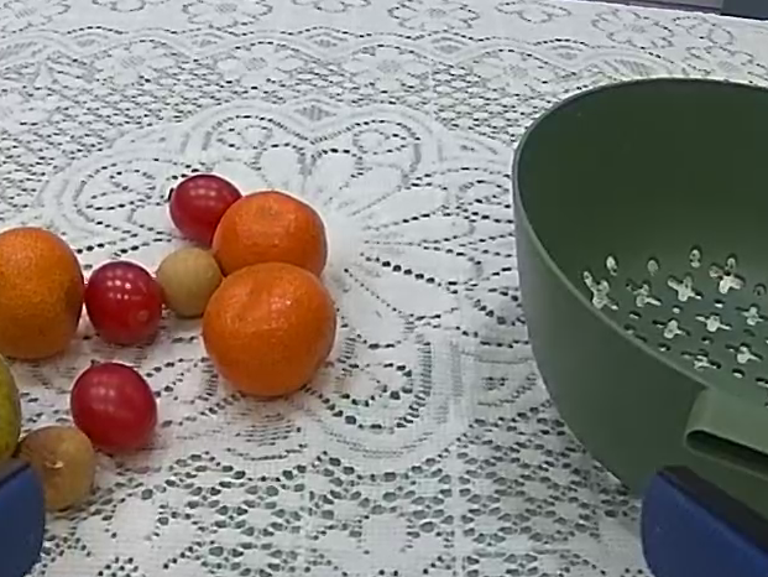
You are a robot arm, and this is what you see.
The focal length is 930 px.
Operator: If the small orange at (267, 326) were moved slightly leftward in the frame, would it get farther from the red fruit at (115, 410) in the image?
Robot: no
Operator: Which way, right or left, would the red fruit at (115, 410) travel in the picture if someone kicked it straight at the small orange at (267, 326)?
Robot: right
